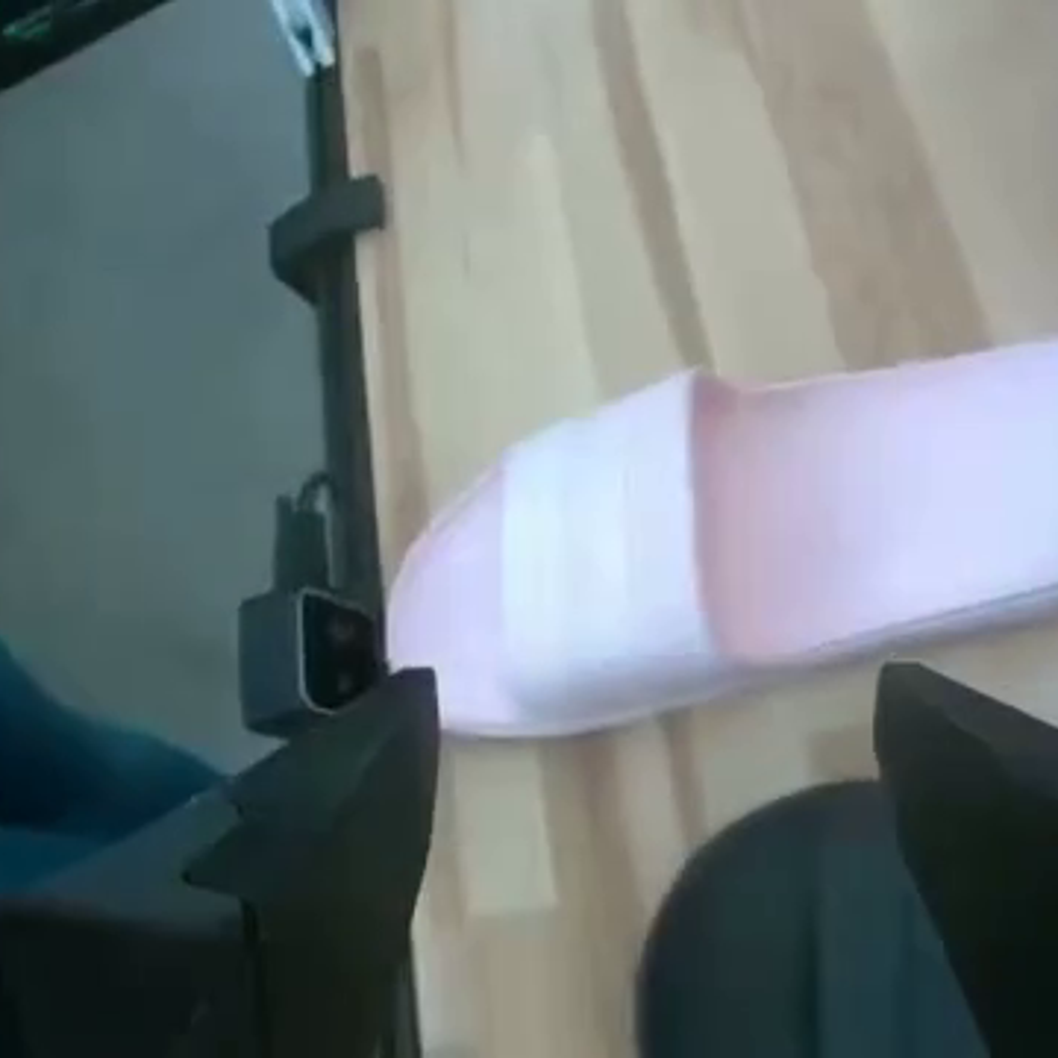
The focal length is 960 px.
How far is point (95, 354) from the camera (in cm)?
188.5
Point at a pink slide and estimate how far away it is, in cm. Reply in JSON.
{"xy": [727, 533], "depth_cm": 29.8}
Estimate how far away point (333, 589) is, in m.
0.34
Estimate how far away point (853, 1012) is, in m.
0.23
